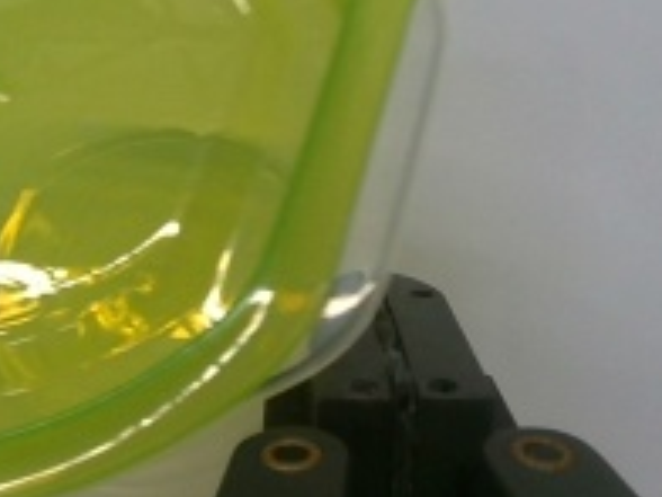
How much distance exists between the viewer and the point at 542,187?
157 mm

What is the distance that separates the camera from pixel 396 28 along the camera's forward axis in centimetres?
16.6

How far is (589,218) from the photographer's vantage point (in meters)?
0.155

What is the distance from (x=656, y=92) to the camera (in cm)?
16.1

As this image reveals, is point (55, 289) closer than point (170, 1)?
Yes

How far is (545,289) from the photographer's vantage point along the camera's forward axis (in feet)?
0.490

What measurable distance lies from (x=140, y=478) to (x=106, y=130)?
3.11 inches

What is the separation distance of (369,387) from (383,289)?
3.0 centimetres

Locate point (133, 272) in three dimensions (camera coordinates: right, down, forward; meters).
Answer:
(-0.037, 0.005, 0.136)

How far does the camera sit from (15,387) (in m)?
0.122

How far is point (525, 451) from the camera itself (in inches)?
2.78

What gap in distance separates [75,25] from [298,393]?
0.131 m

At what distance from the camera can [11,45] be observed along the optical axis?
17.6 centimetres

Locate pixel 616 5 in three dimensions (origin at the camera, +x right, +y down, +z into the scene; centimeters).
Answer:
(6.5, -5.5, 17.2)

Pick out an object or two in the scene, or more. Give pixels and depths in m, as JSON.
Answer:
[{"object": "tub", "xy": [11, 194], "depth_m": 0.157}]

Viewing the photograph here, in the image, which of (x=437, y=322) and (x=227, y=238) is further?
(x=227, y=238)

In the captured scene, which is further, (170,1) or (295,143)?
(170,1)

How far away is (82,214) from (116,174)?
1.1 centimetres
